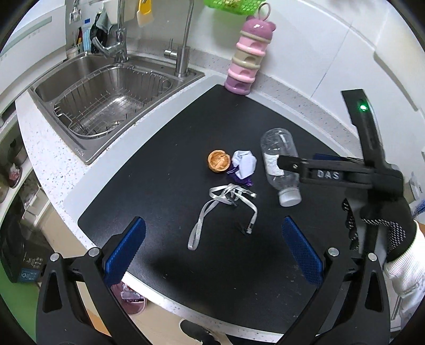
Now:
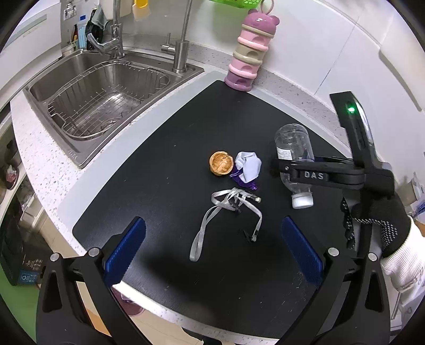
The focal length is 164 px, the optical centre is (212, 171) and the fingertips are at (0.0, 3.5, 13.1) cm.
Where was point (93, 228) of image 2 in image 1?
[97, 220]
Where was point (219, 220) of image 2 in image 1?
[216, 213]
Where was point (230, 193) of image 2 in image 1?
[226, 188]
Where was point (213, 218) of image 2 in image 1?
[211, 210]
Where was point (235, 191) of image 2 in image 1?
[231, 186]
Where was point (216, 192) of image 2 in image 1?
[214, 188]
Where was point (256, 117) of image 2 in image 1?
[254, 119]
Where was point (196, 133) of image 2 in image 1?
[196, 133]
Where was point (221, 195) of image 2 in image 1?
[218, 190]
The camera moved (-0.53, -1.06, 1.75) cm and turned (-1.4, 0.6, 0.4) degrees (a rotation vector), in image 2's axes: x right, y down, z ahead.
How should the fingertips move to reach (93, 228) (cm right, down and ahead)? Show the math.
Match in image 1: (97, 220)
Lens distortion: too large to triangulate
Estimated depth ≈ 15.6 cm
Right of the camera ≈ -14.9 cm
Down from the camera ≈ 7.1 cm
From the fingertips = (right, down, depth) − fingertips = (-14.9, 7.1, 15.6) − (0.0, 3.5, 13.1) = (-14.9, 3.6, 2.5) cm
Between the fingers? no
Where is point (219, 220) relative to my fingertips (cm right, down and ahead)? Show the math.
Match in image 1: (216, 213)
Lens distortion: too large to triangulate
Estimated depth ≈ 19.9 cm
Right of the camera ≈ 0.9 cm
Down from the camera ≈ 6.1 cm
From the fingertips = (right, down, depth) − fingertips = (0.9, 6.1, 19.9) − (0.0, 3.5, 13.1) = (0.9, 2.6, 6.8) cm
Between the fingers? no
